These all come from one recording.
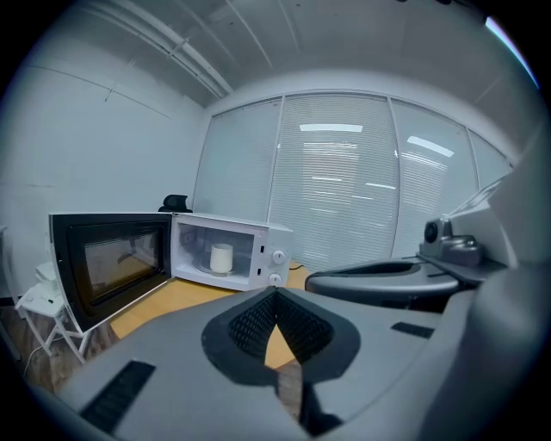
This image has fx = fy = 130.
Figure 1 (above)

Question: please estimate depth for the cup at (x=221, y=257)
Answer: It's 45.1 centimeters away.

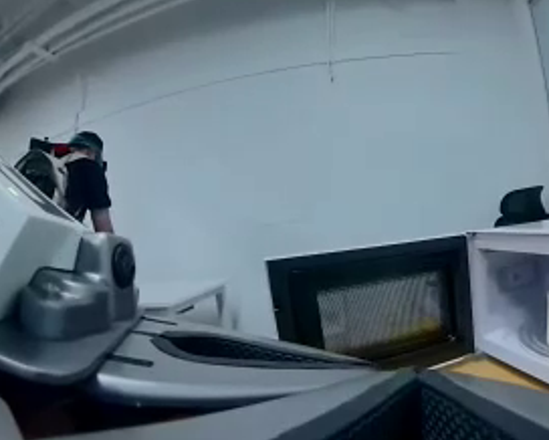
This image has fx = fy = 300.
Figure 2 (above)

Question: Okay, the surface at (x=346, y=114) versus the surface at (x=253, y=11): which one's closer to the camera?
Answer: It's the surface at (x=346, y=114).

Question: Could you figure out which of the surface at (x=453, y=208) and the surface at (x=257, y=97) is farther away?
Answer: The surface at (x=257, y=97) is the farther one.

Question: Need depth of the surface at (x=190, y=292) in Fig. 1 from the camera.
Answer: The depth is 37.1 centimeters.

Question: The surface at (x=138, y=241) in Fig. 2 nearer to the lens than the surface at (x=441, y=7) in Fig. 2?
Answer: Nope

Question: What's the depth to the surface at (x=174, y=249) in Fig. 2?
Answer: Roughly 259.4 centimeters.

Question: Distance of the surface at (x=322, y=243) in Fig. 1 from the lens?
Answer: That's 106.9 centimeters.

